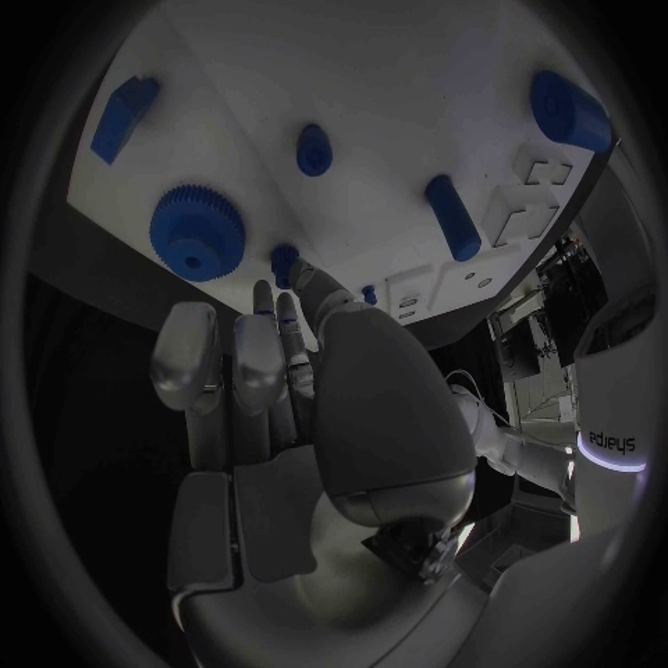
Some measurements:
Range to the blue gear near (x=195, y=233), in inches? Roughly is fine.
Maybe 3 inches.
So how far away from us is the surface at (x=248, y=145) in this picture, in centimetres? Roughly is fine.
7 centimetres.
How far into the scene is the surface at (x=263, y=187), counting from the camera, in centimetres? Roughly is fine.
The depth is 9 centimetres.
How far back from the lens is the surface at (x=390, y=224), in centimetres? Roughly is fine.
I'd say 11 centimetres.
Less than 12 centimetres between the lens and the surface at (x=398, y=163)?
yes
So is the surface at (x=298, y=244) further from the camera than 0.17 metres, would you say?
no
